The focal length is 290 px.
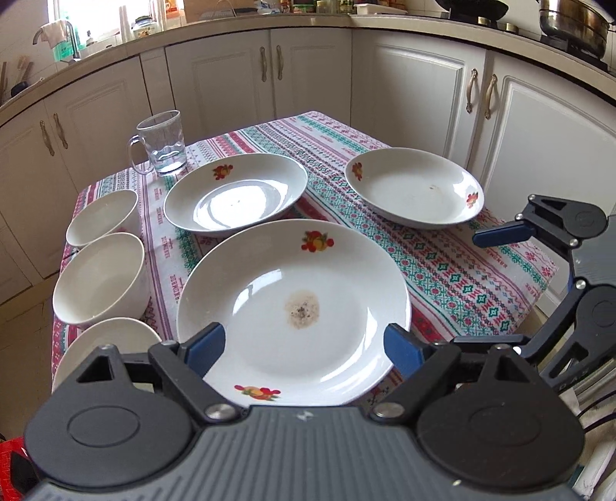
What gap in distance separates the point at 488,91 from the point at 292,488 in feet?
3.005

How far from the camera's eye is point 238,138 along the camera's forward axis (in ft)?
1.726

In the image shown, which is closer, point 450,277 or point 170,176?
point 450,277

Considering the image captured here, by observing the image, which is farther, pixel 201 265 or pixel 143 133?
pixel 143 133

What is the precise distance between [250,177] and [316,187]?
9.6 centimetres

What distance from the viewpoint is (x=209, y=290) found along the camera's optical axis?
238 mm

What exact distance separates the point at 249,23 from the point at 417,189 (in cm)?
86.3

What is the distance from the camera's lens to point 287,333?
0.223m

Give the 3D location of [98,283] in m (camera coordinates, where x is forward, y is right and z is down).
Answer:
(0.247, -0.219, 0.025)

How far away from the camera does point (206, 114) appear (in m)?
0.916

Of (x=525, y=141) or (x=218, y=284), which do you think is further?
(x=525, y=141)

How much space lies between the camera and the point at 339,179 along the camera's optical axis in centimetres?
39.1

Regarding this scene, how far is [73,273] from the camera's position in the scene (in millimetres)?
226

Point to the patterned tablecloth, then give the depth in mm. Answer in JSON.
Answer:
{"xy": [443, 266], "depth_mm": 269}

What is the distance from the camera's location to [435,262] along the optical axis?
0.274 meters

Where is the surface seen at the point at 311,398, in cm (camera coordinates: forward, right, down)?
(17.3, 0.4, 9.1)

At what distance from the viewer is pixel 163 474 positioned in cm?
3.5

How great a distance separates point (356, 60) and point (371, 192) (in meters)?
1.005

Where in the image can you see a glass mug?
(162, 145)
